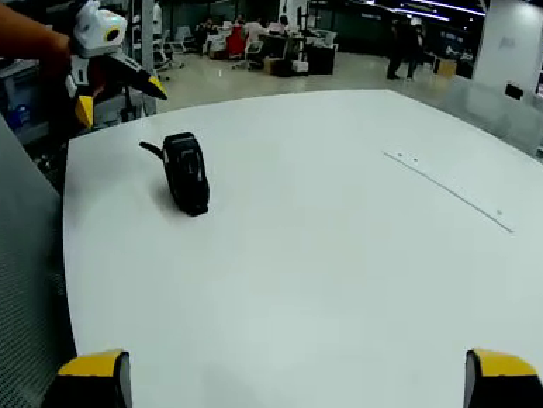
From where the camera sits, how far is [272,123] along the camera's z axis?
0.670m

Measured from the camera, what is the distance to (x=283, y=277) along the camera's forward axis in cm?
30.1

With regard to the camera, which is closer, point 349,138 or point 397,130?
point 349,138

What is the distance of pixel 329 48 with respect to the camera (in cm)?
481.0

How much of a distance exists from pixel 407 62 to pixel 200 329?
6659 millimetres

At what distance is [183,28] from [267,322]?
681.6 cm

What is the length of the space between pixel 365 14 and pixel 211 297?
7027 mm

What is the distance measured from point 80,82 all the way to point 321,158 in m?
0.425

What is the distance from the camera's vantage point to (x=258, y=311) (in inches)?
10.48

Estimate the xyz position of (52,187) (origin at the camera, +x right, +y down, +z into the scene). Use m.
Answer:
(-0.353, -0.029, 0.383)

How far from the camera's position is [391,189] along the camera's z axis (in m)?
0.458

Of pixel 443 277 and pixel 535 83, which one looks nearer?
pixel 443 277

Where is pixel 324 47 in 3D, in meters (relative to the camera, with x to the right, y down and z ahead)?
(0.886, -2.825, 4.752)

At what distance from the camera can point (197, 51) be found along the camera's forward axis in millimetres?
5856

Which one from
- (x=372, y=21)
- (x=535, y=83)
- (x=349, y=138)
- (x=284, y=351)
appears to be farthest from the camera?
(x=372, y=21)

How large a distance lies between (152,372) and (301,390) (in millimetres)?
124

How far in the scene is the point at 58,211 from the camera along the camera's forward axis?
375mm

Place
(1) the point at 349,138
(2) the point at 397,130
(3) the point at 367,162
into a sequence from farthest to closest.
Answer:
(2) the point at 397,130, (1) the point at 349,138, (3) the point at 367,162

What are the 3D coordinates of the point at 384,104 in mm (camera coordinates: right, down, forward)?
(376, -340, 915)

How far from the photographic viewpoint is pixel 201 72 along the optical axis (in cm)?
469.6

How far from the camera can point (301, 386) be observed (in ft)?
0.673

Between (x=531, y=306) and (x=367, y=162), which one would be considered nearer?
(x=531, y=306)

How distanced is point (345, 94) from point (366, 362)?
0.932 meters
